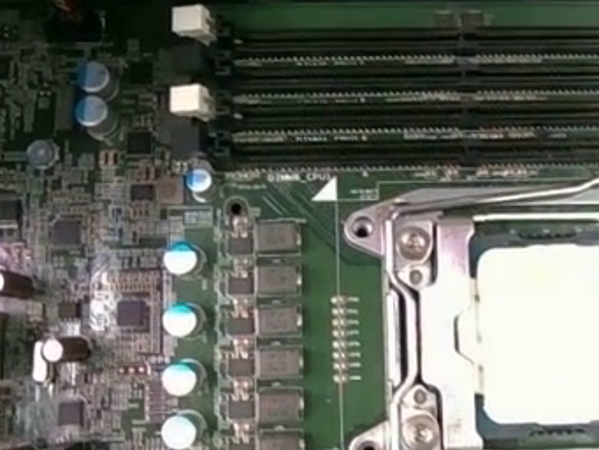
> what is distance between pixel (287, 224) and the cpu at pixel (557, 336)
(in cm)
A straight line from pixel (287, 224) to the cpu at pixel (557, 336) would be 7.2 centimetres long.
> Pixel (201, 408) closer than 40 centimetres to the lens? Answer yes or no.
Yes.
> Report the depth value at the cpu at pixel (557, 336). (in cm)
The cpu at pixel (557, 336) lies at roughly 16.5 centimetres from the camera.
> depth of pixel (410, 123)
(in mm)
The range from the camera to pixel (410, 123) is 183 millimetres.
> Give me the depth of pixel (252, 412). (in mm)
The depth of pixel (252, 412) is 173 millimetres.
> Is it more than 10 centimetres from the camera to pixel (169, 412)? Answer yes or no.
Yes.
